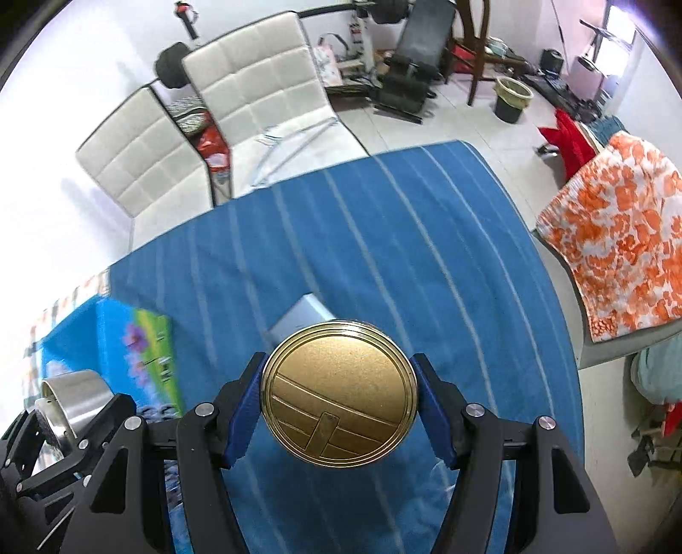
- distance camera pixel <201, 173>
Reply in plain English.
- Estimated at 79.5 cm.
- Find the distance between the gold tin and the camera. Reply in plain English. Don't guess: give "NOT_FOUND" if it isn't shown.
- About 9.2 cm.
